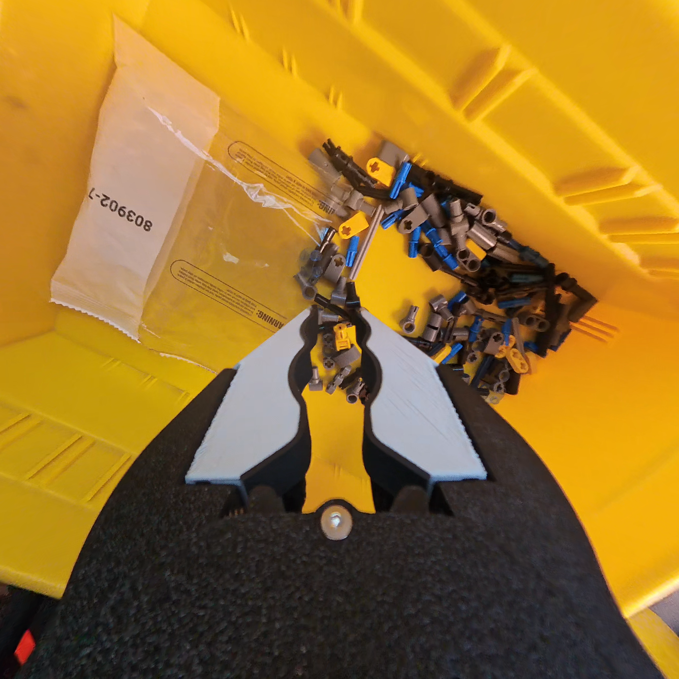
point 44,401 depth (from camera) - 13.9 centimeters
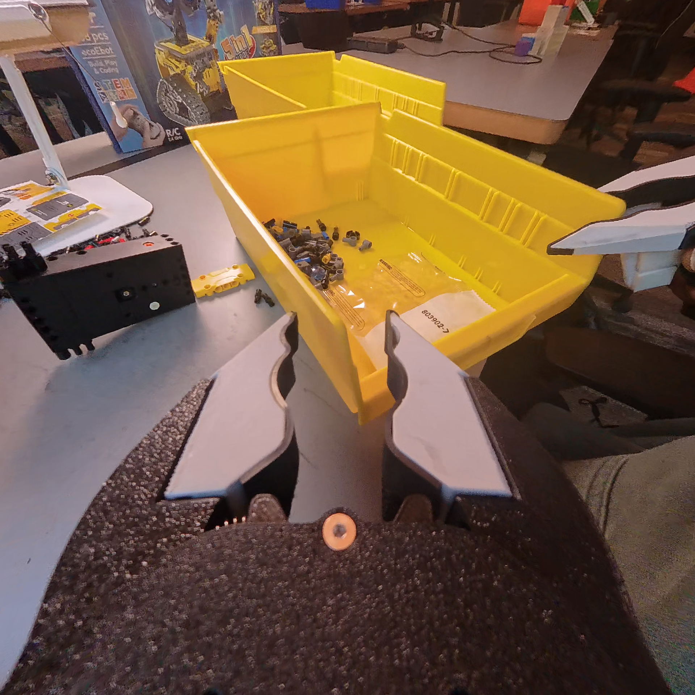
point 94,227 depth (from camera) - 33.8 centimeters
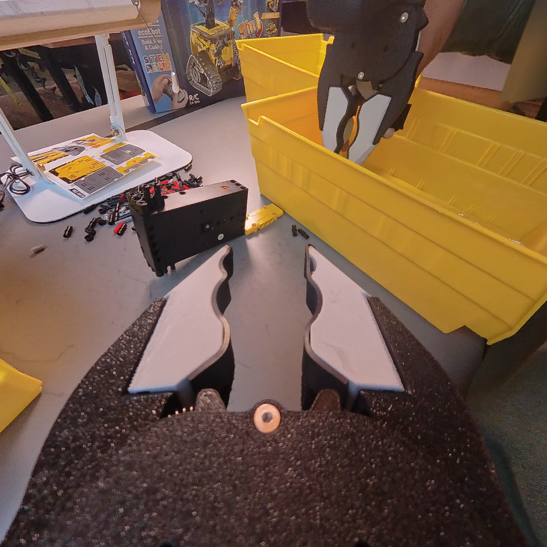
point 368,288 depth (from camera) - 22.6 centimeters
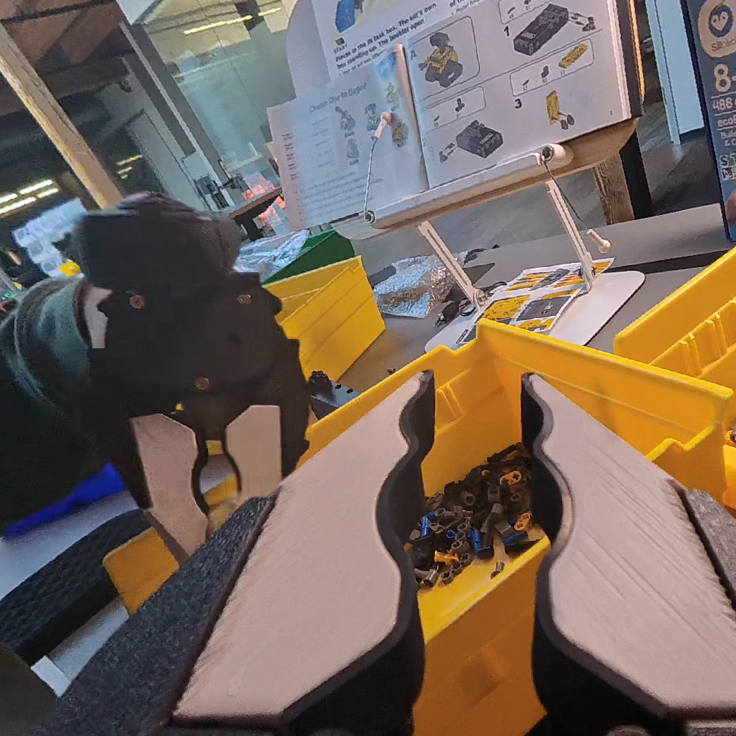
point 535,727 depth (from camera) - 21.6 centimeters
